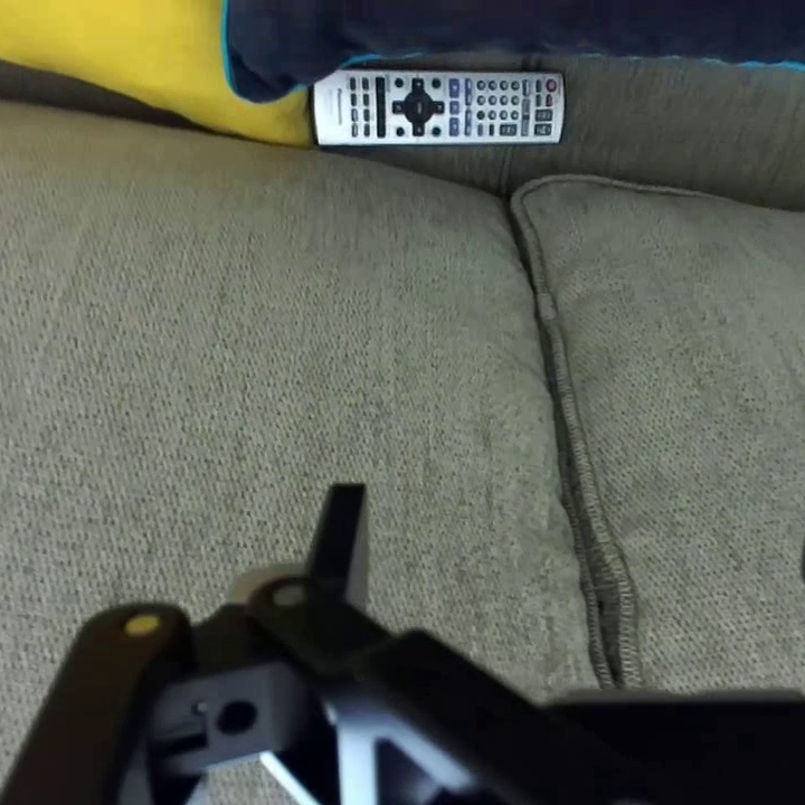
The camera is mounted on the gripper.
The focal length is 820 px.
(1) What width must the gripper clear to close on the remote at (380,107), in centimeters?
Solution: About 5.0 centimeters
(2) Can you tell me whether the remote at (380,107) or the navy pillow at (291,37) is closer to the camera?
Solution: The navy pillow
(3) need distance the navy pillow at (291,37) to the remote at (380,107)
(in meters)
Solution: About 0.161 meters
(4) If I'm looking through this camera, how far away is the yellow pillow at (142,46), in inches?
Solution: About 18.8 inches
